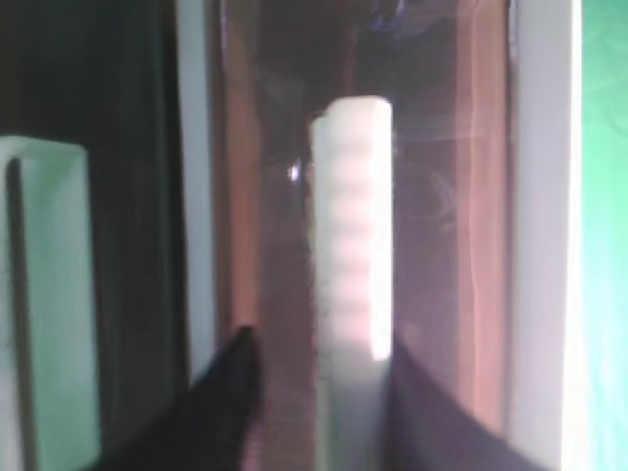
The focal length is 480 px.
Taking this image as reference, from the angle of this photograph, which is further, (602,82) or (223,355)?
(602,82)

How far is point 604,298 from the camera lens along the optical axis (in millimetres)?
323

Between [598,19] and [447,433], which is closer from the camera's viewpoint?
[447,433]

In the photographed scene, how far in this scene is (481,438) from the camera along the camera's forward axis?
0.237ft

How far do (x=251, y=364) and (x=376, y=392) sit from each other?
2.5 centimetres

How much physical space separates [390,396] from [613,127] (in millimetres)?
309

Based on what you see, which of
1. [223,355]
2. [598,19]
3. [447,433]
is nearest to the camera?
[447,433]

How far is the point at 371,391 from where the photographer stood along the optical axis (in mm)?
90

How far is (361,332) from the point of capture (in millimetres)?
84

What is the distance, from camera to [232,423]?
0.08m

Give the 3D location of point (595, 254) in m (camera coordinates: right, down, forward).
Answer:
(0.186, 0.025, 0.323)

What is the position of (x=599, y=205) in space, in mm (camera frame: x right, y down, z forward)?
(187, -8, 322)

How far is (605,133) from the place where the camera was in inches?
12.62

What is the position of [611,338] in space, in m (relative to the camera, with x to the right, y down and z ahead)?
(0.197, 0.080, 0.324)

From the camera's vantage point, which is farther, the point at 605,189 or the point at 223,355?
the point at 605,189

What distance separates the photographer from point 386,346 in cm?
8.9

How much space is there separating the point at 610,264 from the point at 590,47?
144 mm

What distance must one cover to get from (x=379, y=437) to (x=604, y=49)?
1.070 ft

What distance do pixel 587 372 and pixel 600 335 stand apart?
0.087 feet

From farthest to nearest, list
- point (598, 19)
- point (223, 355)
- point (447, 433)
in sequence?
1. point (598, 19)
2. point (223, 355)
3. point (447, 433)

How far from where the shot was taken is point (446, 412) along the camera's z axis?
0.262 ft

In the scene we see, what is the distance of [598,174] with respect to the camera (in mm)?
322

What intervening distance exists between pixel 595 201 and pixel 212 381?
313 mm
